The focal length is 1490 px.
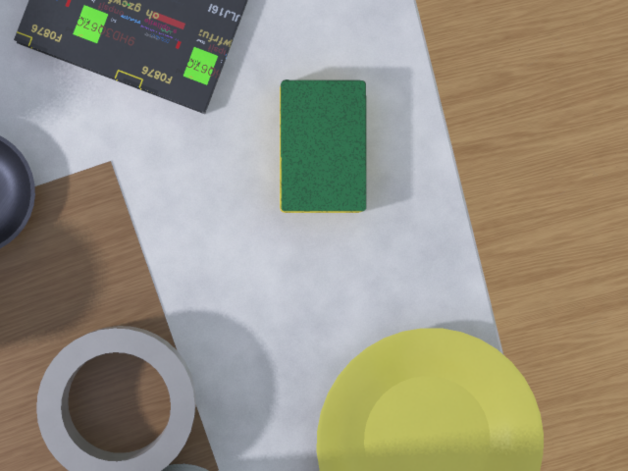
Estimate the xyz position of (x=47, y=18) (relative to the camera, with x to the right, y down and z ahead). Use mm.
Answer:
(-192, -157, 1079)

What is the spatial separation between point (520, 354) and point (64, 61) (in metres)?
0.89

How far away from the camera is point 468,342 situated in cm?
108.6

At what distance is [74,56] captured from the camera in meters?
1.08

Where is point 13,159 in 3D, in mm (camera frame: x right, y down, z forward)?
(-216, -55, 1076)

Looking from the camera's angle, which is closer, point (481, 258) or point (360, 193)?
point (360, 193)

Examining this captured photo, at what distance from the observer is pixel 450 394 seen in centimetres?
110.1

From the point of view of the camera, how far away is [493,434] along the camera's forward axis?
1.10 meters

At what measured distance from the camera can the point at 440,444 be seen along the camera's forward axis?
3.608 ft

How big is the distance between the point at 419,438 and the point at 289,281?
0.15 m

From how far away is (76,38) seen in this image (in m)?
1.08

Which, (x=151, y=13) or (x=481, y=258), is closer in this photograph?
(x=151, y=13)

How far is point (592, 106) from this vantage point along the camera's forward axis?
182.7 centimetres

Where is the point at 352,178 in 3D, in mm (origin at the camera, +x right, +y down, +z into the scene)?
(28, -41, 1076)

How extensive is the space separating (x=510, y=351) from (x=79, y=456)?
87.4 centimetres

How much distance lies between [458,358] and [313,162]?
0.589ft

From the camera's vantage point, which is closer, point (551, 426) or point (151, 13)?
point (151, 13)

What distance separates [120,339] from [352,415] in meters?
0.18

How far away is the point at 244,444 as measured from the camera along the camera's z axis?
1.09m

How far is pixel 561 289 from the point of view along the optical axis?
1819mm

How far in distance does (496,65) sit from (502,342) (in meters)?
0.34
